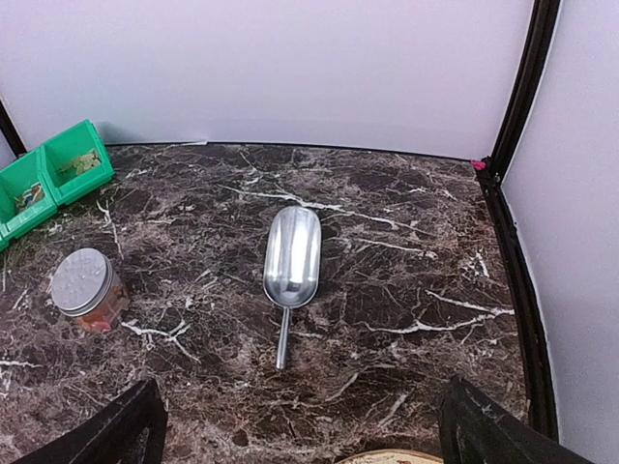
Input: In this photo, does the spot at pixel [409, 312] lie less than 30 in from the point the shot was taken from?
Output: Yes
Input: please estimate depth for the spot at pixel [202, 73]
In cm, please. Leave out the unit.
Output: 52.0
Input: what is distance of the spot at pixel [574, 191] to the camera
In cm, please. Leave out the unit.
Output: 32.6
